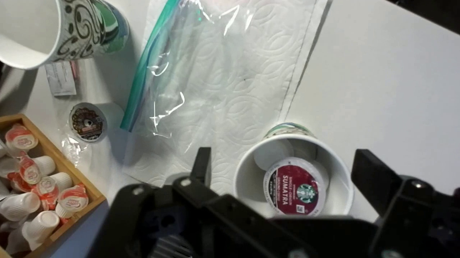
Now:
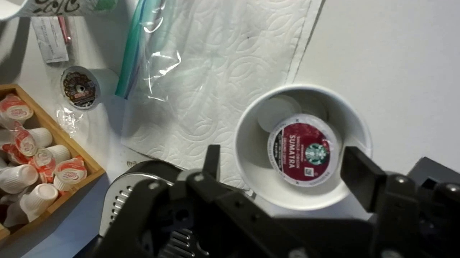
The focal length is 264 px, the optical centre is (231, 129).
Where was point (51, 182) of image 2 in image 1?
[52, 209]
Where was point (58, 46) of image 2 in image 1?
[66, 81]
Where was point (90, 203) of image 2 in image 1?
[89, 229]
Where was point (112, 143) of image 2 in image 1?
[114, 171]
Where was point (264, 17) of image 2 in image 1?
[259, 63]
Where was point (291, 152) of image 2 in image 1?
[284, 190]
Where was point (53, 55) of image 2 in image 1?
[61, 89]
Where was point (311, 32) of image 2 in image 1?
[301, 76]
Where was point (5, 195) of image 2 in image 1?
[6, 222]
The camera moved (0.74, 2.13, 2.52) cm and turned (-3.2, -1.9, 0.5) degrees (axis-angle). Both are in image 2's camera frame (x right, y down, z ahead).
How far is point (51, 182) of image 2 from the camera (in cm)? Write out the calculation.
Match in image 1: (52, 209)
Lens distortion: small
Corrected for the turn = (52, 209) rotated by (3.2, 1.9, -0.5) degrees = (68, 193)
Parallax in x = 68 - 51 = 17 px
Pixels from centre = 68 - 231 = -163 px
Depth = (focal length * move right - pixels from centre * move ahead) / parallax = (264 * 0.74 - (-163) * 2.52) / 17 = (195.36 - (-410.76)) / 17 = 606.12 / 17 = 35.7 cm
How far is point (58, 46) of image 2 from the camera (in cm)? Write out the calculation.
Match in image 1: (66, 81)
Lens distortion: small
Corrected for the turn = (66, 81) rotated by (3.2, 1.9, -0.5) degrees = (76, 68)
Parallax in y = 68 - 46 = 22 px
Pixels from centre = 68 - 129 = -61 px
Depth = (focal length * move down - pixels from centre * move ahead) / parallax = (264 * 2.13 - (-61) * 2.52) / 22 = (562.32 - (-153.72)) / 22 = 716.04 / 22 = 32.5 cm
